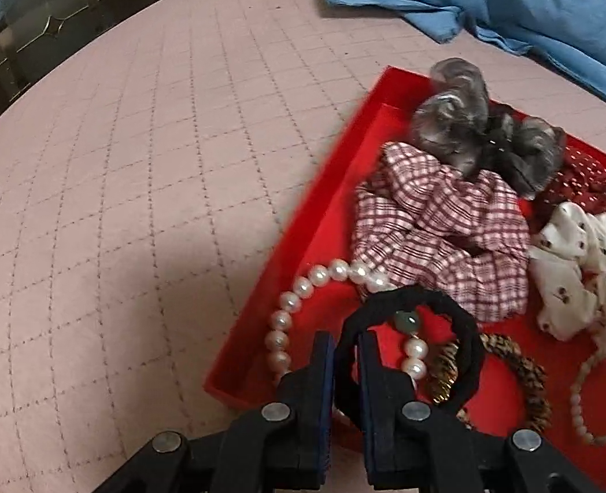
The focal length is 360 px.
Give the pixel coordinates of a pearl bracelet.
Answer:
[292,308]

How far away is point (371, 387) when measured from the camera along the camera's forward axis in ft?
0.267

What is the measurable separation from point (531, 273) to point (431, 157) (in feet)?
0.254

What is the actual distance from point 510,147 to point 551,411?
5.35 inches

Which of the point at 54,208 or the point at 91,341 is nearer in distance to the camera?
the point at 91,341

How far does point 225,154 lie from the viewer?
0.726 ft

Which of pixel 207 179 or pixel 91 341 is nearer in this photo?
pixel 91 341

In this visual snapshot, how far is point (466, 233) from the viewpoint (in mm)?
143

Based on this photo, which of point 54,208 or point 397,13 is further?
point 397,13

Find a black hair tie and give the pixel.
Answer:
[445, 309]

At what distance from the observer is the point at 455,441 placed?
6.1 centimetres

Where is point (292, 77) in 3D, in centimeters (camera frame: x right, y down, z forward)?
(-1.2, -14.5, 28.1)

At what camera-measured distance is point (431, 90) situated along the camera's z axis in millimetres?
191

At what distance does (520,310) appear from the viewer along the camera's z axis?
13.2 centimetres

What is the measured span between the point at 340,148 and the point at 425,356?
0.351 ft

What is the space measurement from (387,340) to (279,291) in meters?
0.049

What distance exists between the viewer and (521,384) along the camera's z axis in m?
0.128

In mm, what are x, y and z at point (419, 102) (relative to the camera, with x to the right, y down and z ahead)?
(82, -106, 234)

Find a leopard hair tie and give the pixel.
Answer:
[529, 378]

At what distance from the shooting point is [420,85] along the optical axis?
225 millimetres

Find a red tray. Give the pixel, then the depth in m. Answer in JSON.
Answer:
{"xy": [292, 268], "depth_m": 0.157}
